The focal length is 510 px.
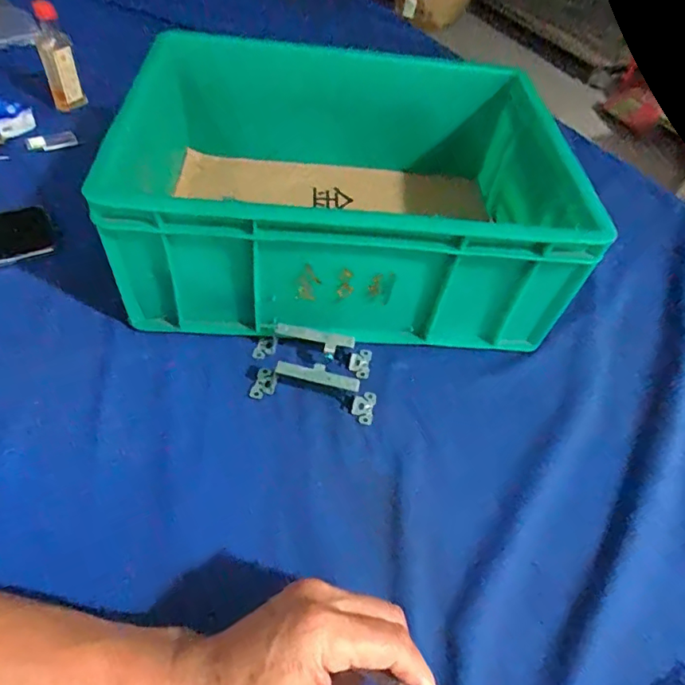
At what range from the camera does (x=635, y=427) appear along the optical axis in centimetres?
45.0

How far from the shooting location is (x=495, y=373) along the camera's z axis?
1.573 ft

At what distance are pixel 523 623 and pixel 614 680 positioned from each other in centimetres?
6.1

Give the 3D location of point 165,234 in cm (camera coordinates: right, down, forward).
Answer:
(-12.7, -7.7, 36.8)

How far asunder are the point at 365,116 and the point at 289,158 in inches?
4.13

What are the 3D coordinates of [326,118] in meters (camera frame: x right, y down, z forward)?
(-0.018, -0.259, 0.591)

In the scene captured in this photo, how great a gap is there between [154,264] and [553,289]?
13.08 inches

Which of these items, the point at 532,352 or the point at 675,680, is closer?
the point at 675,680

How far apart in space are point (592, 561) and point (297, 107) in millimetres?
519

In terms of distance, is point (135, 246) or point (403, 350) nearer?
point (135, 246)

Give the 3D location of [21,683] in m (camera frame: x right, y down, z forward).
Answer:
(-0.154, 0.163, 0.245)

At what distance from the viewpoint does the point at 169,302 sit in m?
0.435

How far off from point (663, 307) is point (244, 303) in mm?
446

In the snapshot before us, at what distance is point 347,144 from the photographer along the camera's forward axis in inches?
24.69

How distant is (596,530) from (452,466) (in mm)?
115

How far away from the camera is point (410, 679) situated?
0.259 metres

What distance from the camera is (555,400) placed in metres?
0.462

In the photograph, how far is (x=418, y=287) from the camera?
0.438m

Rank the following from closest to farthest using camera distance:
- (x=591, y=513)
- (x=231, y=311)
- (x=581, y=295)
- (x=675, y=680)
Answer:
(x=675, y=680)
(x=591, y=513)
(x=231, y=311)
(x=581, y=295)

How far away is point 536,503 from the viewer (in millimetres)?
399

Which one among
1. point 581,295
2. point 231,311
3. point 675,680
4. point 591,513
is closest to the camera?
point 675,680

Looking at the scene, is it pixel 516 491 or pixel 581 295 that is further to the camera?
pixel 581 295

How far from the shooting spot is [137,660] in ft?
0.832
